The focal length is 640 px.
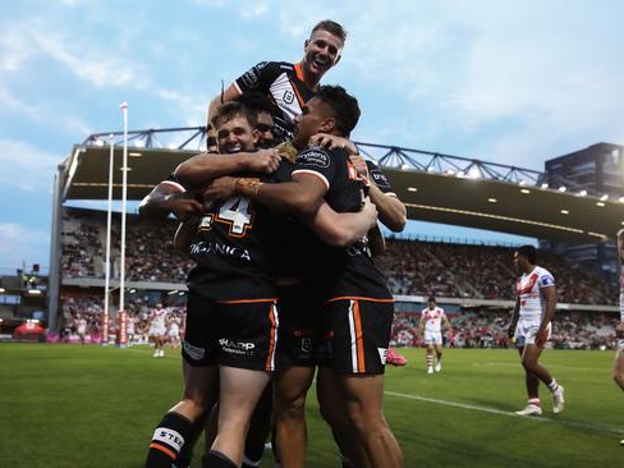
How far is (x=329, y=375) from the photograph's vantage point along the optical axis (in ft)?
11.7

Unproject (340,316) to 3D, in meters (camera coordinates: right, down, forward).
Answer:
(0.15, 0.44, 3.41)

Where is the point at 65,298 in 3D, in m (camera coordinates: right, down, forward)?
(-18.14, 4.75, 46.90)

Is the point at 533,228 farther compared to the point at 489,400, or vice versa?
the point at 533,228

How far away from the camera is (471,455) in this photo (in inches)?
222

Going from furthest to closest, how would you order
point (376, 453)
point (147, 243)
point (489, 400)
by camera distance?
point (147, 243), point (489, 400), point (376, 453)

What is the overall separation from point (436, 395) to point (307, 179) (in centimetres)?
868

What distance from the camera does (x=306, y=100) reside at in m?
4.66

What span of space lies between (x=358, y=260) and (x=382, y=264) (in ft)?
176

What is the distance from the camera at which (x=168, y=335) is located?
3479 cm

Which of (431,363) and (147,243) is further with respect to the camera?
(147,243)

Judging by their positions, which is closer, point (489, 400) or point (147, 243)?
point (489, 400)

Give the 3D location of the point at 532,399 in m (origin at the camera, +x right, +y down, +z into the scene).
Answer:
(3.02, 2.27, 8.84)

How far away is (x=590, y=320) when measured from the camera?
63.2 m

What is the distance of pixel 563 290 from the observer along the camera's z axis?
2432 inches

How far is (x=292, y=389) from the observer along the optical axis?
3.49 metres

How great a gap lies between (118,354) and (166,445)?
862 inches

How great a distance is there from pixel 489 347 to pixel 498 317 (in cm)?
850

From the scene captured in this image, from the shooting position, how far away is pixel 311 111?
12.1ft

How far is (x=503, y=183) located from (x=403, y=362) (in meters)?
44.5

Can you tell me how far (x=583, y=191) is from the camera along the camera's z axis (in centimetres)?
4842

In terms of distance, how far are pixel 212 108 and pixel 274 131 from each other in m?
0.53

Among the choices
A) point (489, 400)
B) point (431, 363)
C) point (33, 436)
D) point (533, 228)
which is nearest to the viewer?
point (33, 436)
